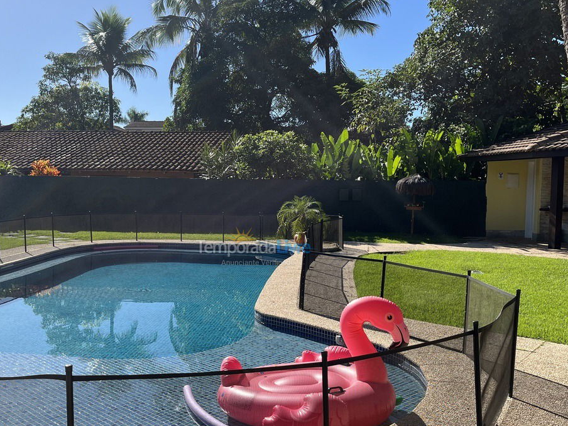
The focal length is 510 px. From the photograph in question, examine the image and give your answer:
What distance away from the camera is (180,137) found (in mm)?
27038

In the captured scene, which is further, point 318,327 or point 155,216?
point 155,216

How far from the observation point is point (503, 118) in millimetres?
19767

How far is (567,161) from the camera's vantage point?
16.0 m

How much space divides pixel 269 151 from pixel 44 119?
33863 mm

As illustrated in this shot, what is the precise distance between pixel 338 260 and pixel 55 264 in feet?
23.5

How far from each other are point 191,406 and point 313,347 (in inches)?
99.9

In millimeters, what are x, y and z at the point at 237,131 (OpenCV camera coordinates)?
(-3378, -5909, 36957)

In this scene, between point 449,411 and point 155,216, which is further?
point 155,216

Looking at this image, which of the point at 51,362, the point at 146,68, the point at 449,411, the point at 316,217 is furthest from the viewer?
the point at 146,68

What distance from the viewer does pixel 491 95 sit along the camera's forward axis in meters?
19.7

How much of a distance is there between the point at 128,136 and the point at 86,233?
11.8 m

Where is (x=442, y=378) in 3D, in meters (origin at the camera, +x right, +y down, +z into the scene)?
(1.58, 1.65, 5.18)

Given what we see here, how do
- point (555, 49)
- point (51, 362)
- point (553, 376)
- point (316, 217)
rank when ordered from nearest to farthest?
point (553, 376) < point (51, 362) < point (316, 217) < point (555, 49)

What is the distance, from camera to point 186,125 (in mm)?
38279

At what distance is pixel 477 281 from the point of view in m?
5.30

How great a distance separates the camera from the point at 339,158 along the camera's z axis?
65.2 feet

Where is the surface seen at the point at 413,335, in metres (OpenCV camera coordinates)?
(1.64, 1.56, 6.59)

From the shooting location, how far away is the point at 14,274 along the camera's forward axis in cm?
1148

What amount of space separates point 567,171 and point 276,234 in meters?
9.19

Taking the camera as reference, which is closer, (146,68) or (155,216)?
(155,216)

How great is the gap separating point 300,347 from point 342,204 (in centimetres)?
1216

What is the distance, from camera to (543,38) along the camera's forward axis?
1888 centimetres
